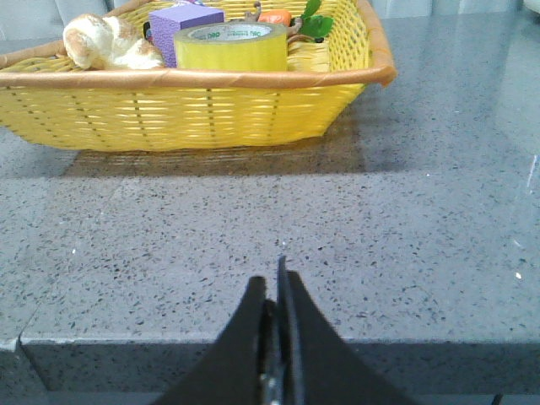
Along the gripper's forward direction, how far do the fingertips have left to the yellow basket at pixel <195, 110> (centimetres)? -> Roughly 16.5cm.
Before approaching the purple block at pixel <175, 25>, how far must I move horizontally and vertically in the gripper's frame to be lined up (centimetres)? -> Left by 10.0cm / up by 8.1cm.
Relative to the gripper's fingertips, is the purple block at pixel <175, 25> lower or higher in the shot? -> Higher.
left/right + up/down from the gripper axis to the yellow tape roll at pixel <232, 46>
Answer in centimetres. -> Left by 3.5cm / up by 6.3cm.
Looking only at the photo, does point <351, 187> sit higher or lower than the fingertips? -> Higher.
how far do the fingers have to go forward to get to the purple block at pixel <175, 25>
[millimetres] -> Roughly 364mm.
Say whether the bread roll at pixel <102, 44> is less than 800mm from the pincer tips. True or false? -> True.
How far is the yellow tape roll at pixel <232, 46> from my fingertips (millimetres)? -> Roughly 292mm.
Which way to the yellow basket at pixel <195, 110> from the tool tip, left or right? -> Left.
